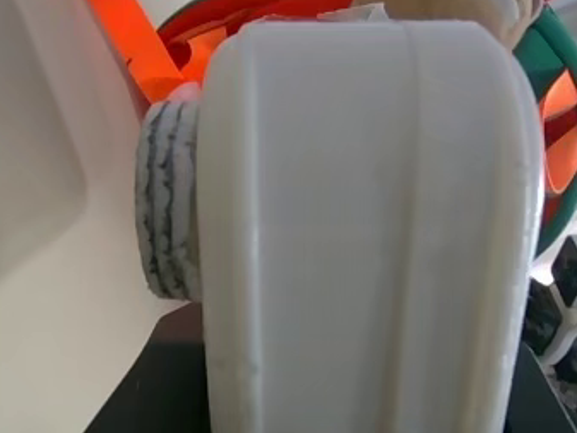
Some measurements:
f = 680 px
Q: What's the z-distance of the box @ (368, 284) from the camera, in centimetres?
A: Its depth is about 5.7 centimetres.
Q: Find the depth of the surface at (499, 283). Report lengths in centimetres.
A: It's 5.7 centimetres away.
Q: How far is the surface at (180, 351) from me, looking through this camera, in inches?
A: The camera is 2.7 inches from the surface at (180, 351).
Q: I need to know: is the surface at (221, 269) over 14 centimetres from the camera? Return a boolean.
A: False
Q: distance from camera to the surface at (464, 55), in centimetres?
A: 6.0 centimetres or so.
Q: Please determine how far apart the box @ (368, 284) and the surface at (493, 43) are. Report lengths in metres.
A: I get 0.025 metres.
